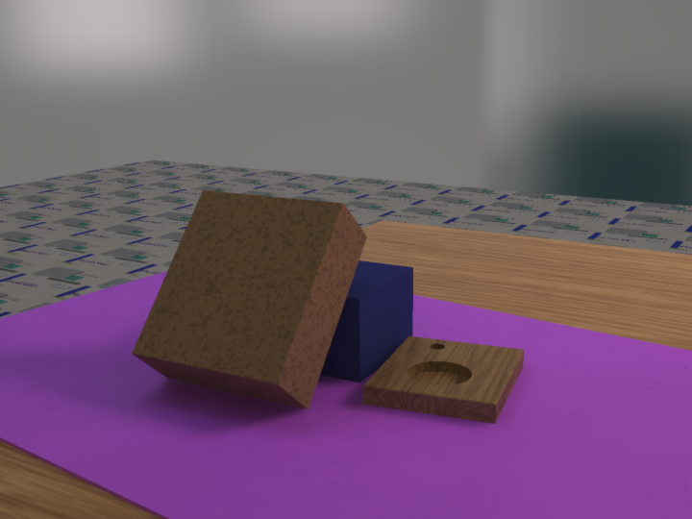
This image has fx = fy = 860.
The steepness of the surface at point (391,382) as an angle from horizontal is 0°.
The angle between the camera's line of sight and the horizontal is 15°.
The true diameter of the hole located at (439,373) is 3 centimeters.
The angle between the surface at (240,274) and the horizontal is 49°.
